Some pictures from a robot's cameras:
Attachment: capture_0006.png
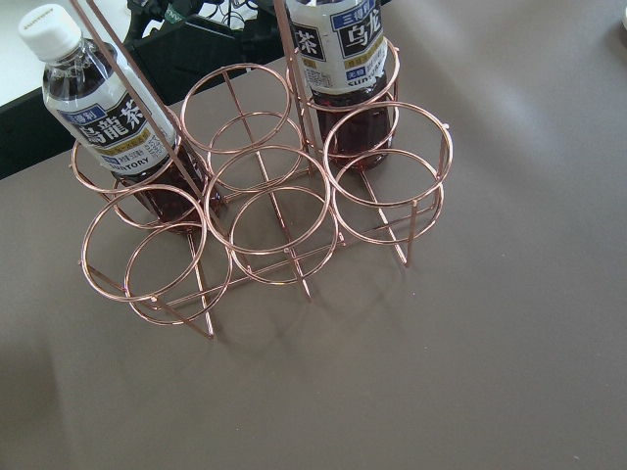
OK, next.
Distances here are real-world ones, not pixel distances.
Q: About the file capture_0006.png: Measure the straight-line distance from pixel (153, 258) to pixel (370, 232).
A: 20.5 cm
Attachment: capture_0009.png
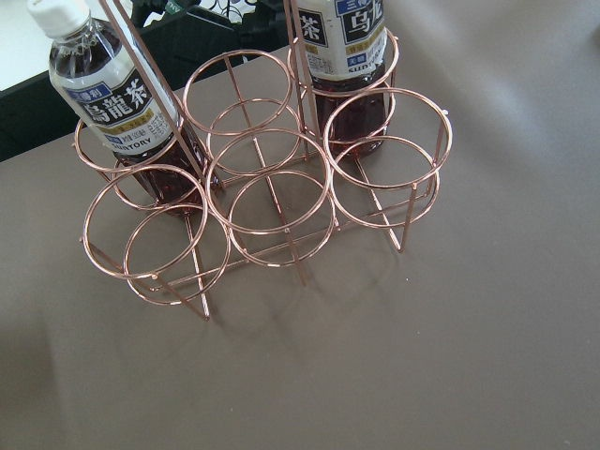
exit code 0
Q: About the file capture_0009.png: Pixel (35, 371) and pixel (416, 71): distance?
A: 47.0 cm
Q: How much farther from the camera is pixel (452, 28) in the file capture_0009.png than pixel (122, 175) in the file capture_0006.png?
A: 14.9 cm
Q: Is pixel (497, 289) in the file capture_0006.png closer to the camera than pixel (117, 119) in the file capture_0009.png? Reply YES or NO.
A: NO
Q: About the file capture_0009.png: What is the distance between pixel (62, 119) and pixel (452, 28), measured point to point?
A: 46.2 cm
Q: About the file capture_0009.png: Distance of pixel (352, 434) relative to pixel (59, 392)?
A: 24.6 cm
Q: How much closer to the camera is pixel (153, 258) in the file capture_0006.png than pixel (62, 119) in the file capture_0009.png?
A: 8.2 cm
